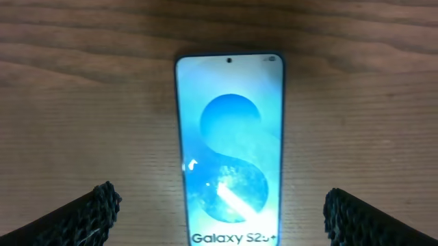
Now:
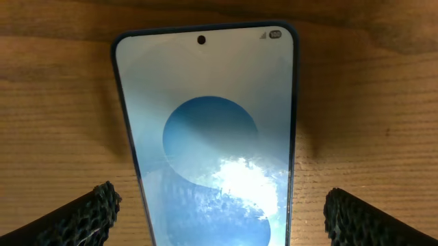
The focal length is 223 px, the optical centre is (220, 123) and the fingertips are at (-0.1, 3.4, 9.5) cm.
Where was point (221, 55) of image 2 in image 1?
[239, 70]
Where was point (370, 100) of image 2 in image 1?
[329, 100]
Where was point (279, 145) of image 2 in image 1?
[274, 126]
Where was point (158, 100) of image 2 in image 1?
[199, 96]
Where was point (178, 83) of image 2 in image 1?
[213, 86]
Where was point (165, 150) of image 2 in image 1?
[199, 130]
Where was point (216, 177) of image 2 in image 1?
[233, 148]
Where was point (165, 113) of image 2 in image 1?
[203, 104]
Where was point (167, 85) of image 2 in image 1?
[206, 87]
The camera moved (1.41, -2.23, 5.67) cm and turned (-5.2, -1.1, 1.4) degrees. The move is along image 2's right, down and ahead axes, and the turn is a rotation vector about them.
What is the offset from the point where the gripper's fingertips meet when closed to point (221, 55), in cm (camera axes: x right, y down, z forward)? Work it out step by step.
Match in image 1: (239, 70)
Lens distortion: small
Without the rotation = (239, 70) rotated by (5.2, 1.1, -1.4) degrees = (242, 47)
Disparity in x = 242 − 221 = 21 px
Pixels from centre = 242 − 220 = 22 px
Depth = (focal length × move right − pixels from centre × move ahead) ÷ disparity = (223 × 1.41 − 22 × 5.67) ÷ 21 = (314.43 − 124.74) ÷ 21 = 189.69 ÷ 21 = 9.0 cm
Right of the camera = (x − centre x) × depth ÷ focal length = (221 − 220) × 9.0 ÷ 223 = 0.0 cm
Down from the camera = (y − centre y) × depth ÷ focal length = (55 − 123) × 9.0 ÷ 223 = -2.7 cm
From the fingertips = (right, down, depth) − fingertips = (0.0, -2.7, 9.0) − (-0.1, 3.4, 9.5) = (0.1, -6.1, -0.5) cm
Would the fingertips close on that exact spot? no
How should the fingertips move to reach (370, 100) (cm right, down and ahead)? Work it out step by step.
Match in image 1: (329, 100)
Lens distortion: small
Without the rotation = (329, 100) rotated by (5.2, 1.1, -1.4) degrees = (335, 76)
Disparity in x = 335 − 370 = -35 px
Pixels from centre = 335 − 220 = 115 px
Depth = (focal length × move right − pixels from centre × move ahead) ÷ disparity = (223 × 1.41 − 115 × 5.67) ÷ (-35) = (314.43 − 652.05) ÷ (-35) = -337.62 ÷ (-35) = 9.6 cm
Right of the camera = (x − centre x) × depth ÷ focal length = (370 − 220) × 9.6 ÷ 223 = 6.5 cm
Down from the camera = (y − centre y) × depth ÷ focal length = (100 − 123) × 9.6 ÷ 223 = -1.0 cm
From the fingertips = (right, down, depth) − fingertips = (6.5, -1.0, 9.6) − (-0.1, 3.4, 9.5) = (6.6, -4.4, 0.1) cm
Would the fingertips close on that exact spot? no
